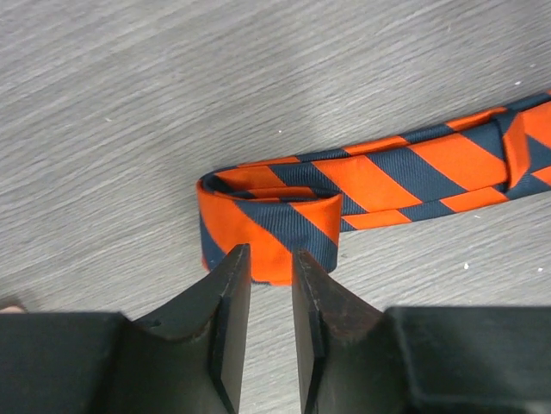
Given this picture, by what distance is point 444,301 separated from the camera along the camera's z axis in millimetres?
244

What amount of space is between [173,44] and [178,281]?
139mm

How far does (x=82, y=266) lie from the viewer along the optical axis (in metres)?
0.23

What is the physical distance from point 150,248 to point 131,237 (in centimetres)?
1.3

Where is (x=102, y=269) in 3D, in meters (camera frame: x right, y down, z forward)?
(-0.108, 0.039, 0.232)

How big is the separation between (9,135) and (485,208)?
285 mm

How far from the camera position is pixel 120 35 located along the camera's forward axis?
197 mm

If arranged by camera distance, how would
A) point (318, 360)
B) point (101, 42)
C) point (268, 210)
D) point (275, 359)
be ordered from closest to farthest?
point (318, 360) → point (268, 210) → point (101, 42) → point (275, 359)

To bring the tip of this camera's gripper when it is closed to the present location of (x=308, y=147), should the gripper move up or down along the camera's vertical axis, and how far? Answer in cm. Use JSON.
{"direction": "up", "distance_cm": 5.3}

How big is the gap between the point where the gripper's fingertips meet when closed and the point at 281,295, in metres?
0.10

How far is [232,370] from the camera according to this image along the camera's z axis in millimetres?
90

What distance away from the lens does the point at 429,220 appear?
0.23 metres

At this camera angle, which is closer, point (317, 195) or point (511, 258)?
point (317, 195)

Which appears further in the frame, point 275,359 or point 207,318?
point 275,359

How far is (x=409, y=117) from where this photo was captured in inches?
8.37

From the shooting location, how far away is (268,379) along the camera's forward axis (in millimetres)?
256

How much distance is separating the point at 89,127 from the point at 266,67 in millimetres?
105

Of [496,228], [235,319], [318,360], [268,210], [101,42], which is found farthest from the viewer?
[496,228]

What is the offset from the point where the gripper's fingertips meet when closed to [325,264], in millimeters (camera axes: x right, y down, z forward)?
(30, 12, 47)

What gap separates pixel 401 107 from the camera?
21.1 cm

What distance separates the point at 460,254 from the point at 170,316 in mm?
212

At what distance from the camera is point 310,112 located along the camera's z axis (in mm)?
210

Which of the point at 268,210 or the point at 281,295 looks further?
the point at 281,295

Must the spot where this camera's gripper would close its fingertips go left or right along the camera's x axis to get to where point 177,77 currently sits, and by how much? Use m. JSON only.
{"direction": "left", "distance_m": 0.050}

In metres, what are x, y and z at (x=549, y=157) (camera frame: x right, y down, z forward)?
(0.155, -0.028, 0.208)

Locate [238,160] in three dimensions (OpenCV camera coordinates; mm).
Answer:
(-22, -27, 216)

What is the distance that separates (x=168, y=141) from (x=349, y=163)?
10.3 centimetres
